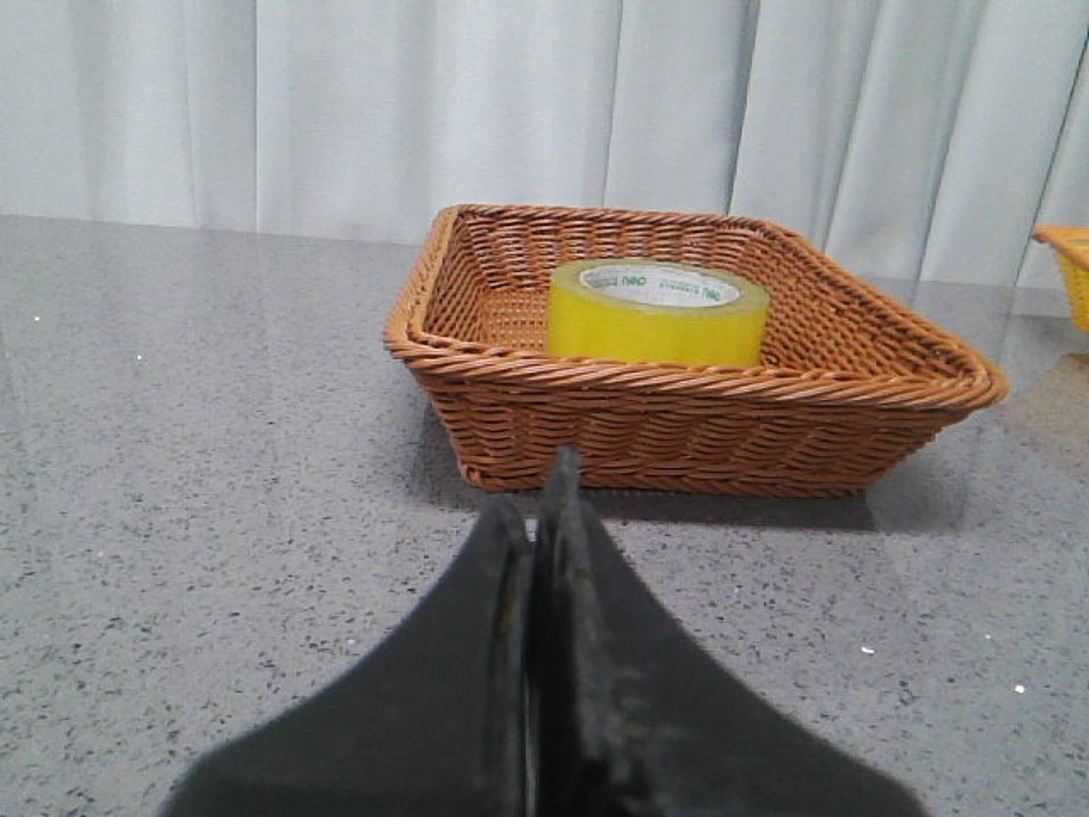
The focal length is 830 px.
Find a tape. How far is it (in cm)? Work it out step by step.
Pixel: (615, 307)
Edge pixels: (550, 305), (766, 317)
Apparent span = √((766 − 550)² + (317 − 305)²) = 216 px
Actual span ≈ 10.4 cm
Distance = focal length × actual span ÷ apparent span = 830 × 10.4 ÷ 216 = 40.0 cm
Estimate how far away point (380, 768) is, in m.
0.058
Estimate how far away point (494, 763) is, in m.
0.062
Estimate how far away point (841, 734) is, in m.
0.229
